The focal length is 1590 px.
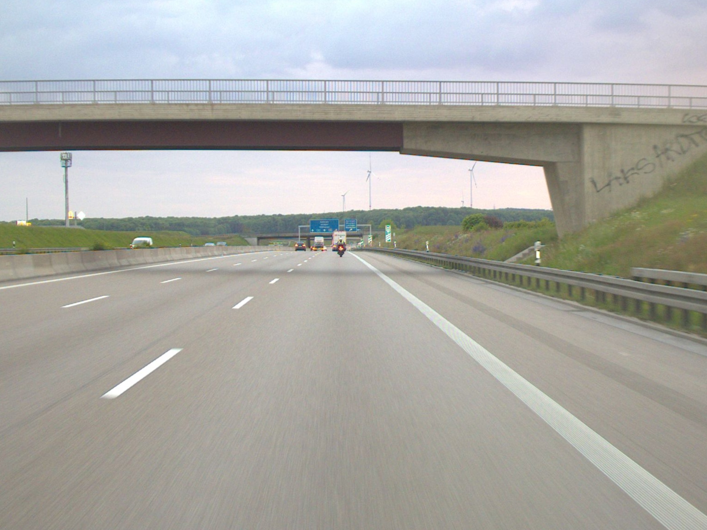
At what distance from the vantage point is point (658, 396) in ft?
50.1

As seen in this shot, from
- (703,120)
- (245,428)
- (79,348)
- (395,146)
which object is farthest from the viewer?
(395,146)

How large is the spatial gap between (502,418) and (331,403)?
1708 millimetres

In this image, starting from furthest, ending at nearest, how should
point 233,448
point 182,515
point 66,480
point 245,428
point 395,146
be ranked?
point 395,146 → point 245,428 → point 233,448 → point 66,480 → point 182,515

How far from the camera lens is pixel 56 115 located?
6614cm

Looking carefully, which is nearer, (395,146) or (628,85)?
(628,85)

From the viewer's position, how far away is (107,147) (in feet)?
234

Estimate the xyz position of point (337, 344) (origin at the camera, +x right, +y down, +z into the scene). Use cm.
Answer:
(-21, 109, 2183)

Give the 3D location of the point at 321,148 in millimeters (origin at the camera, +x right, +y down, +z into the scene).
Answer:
(-1431, -5223, 71472)

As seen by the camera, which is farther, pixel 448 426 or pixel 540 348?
pixel 540 348

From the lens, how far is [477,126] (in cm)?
6761

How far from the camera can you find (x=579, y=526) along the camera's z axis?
27.5ft

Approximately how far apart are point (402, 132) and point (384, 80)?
2587mm

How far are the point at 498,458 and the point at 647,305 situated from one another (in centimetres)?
2045

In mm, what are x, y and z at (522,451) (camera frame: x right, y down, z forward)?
(1206, 1323, 11314)

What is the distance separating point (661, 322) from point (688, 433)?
15.6 metres

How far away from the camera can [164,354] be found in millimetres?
19666

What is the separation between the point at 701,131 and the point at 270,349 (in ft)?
160

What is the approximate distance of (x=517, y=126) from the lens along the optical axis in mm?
67632

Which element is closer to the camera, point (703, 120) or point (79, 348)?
point (79, 348)

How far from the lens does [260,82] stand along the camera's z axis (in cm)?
6630

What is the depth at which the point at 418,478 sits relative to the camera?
32.5 ft

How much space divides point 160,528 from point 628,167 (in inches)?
2353
